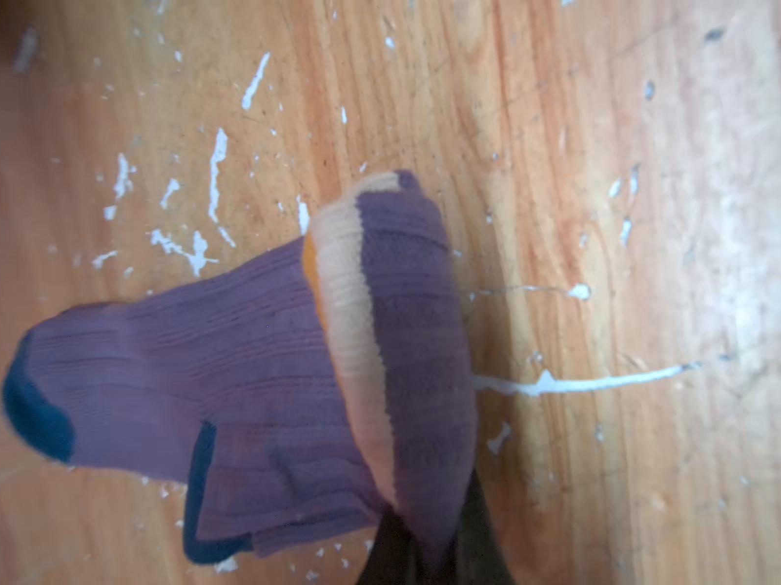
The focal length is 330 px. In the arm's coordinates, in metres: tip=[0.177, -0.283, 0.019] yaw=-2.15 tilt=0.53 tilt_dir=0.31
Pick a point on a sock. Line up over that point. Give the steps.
Sock: pixel (277, 384)
Spot straight below the gripper: (437, 454)
Error right in the picture ≈ -0.058 m
Error up in the picture ≈ 0.014 m
Picture right, in the arm's axes = (cos(yaw), sin(yaw)) = (cos(-2.15), sin(-2.15)) = (-0.547, -0.837)
Picture up, in the arm's axes = (-sin(yaw), cos(yaw)) = (0.837, -0.547)
Move = error right × picture right + error up × picture up = -0.058 × (-0.547, -0.837) + 0.014 × (0.837, -0.547) = (0.043, 0.041) m
New position = tip + move = (0.177, -0.283) + (0.043, 0.041) = (0.220, -0.242) m
Length of the move = √(0.043² + 0.041²) = 0.059 m
Lined up already (within 0.02 m)? 0.059 ≥ 0.02, so no
